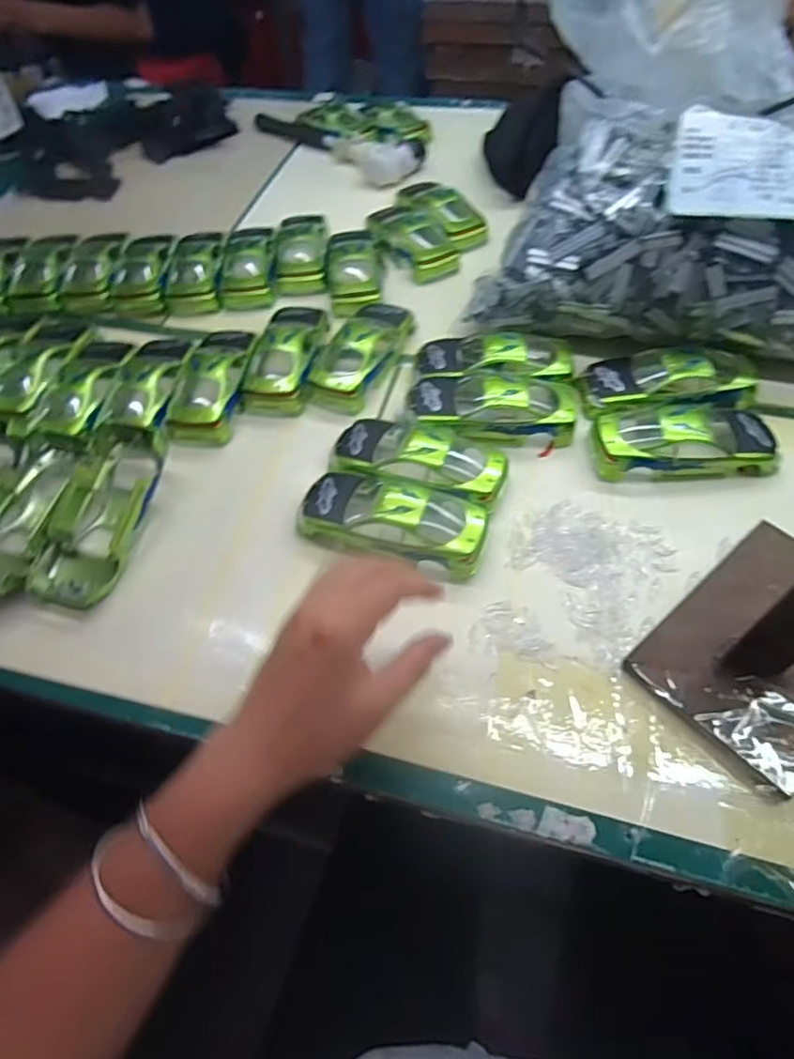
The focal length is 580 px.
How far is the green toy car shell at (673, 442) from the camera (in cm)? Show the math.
Edges: (590, 446), (776, 439)
Actual size: about 13.5 cm
Size in the image = sqrt((776 - 590)^2 + (446 - 439)^2) = 186 px
Distance = focal length * actual size / size in the image = 580 * 13.5 / 186 = 42.1 cm
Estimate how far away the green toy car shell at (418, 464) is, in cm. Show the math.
Edges: (338, 437), (506, 477)
Actual size: about 12.7 cm
Size in the image = sqrt((506 - 338)^2 + (477 - 437)^2) = 173 px
Distance = focal length * actual size / size in the image = 580 * 12.7 / 173 = 42.6 cm
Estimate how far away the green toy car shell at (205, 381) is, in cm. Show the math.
Edges: (221, 332), (194, 443)
Actual size: about 9.6 cm
Size in the image = sqrt((221 - 194)^2 + (443 - 332)^2) = 114 px
Distance = focal length * actual size / size in the image = 580 * 9.6 / 114 = 48.8 cm
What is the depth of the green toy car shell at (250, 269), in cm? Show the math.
Edges: (247, 229), (247, 310)
Actual size: about 8.2 cm
Size in the image = 310 - 229 = 81 px
Distance = focal length * actual size / size in the image = 580 * 8.2 / 81 = 58.7 cm
